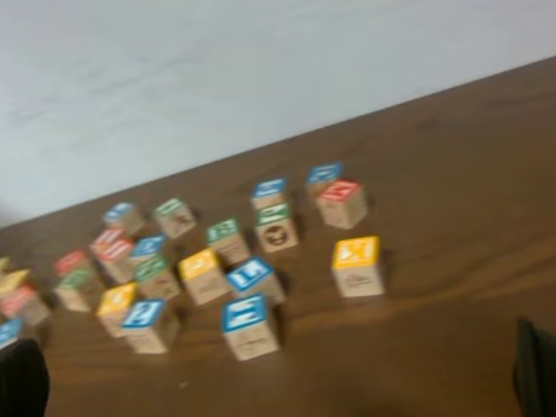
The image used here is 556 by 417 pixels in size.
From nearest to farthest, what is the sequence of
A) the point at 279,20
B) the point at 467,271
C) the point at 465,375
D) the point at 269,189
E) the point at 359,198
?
1. the point at 465,375
2. the point at 467,271
3. the point at 359,198
4. the point at 269,189
5. the point at 279,20

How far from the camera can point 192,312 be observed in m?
0.387

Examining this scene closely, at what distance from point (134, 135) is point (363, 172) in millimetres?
327

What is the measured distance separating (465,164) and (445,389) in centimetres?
23.8

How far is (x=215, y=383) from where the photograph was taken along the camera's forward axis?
31.5 cm

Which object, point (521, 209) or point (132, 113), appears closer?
point (521, 209)

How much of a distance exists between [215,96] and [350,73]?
17.4 centimetres

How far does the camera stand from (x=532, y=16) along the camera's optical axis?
53.8cm

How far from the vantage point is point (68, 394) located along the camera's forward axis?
14.00 inches

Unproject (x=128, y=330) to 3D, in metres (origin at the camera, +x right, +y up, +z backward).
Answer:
(-0.114, -0.093, -0.348)

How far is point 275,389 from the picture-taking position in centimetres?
29.5

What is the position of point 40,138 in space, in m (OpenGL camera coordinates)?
(-0.330, 0.097, -0.633)

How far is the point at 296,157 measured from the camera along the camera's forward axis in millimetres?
563

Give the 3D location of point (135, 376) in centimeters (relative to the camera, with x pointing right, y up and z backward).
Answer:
(-10.8, -12.7, -34.7)

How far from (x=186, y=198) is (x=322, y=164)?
0.173 m

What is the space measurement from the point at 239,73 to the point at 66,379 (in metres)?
0.393

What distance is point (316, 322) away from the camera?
0.331 metres

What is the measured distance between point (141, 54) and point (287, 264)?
1.127 ft

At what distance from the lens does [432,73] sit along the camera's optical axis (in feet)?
1.883

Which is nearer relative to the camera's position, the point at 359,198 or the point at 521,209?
the point at 521,209

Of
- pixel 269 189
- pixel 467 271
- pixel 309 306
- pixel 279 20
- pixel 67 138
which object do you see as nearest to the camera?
pixel 467 271

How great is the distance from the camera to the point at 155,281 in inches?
15.83

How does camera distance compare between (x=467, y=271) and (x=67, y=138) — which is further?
(x=67, y=138)
